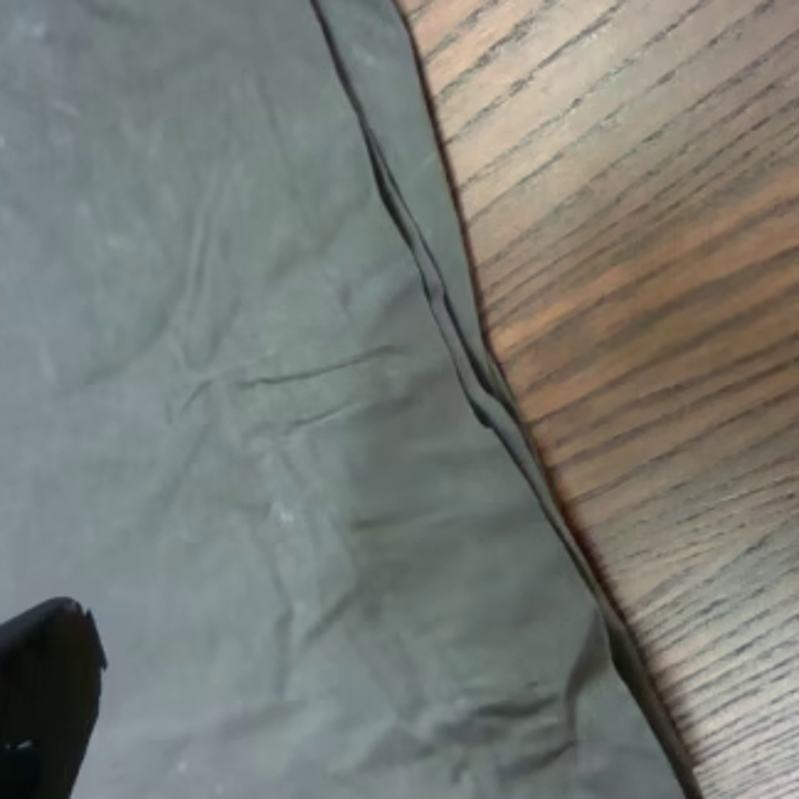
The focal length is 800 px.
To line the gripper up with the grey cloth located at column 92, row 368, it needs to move 10.3 cm left.
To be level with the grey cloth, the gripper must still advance 12.1 cm.
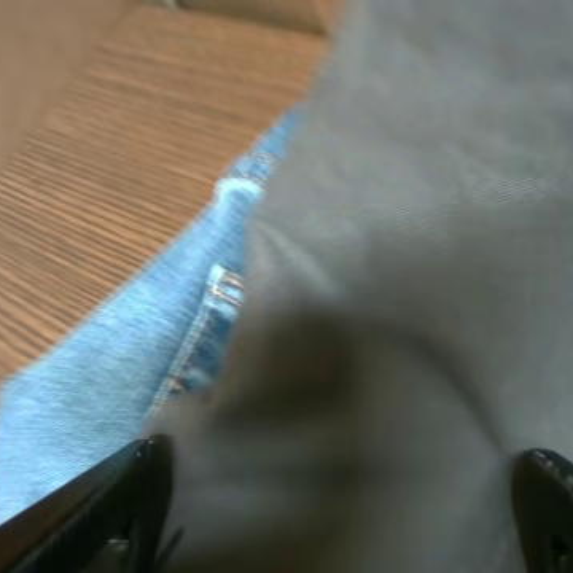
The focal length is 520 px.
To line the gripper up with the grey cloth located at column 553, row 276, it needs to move 6.1 cm right.
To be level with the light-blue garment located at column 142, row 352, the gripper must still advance 3.0 cm.
